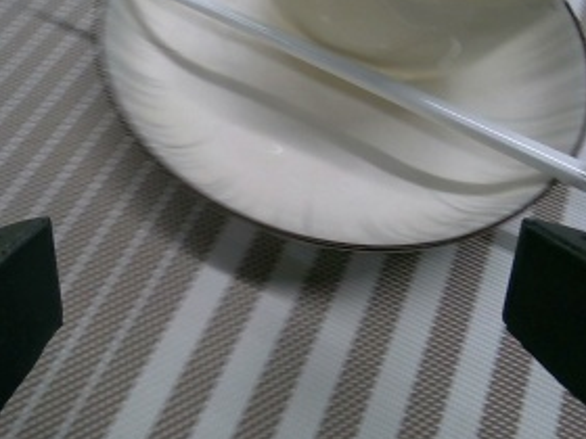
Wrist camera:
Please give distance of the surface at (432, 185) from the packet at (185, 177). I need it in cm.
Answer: No packet visible.
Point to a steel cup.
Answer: No steel cup visible.
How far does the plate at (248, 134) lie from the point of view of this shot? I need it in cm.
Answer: 17.3
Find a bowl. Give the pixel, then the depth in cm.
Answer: (384, 9), 12.9 cm
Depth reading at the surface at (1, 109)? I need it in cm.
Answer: 16.8
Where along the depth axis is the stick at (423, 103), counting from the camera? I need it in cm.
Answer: 16.7
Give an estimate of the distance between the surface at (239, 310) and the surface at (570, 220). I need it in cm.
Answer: 13.2
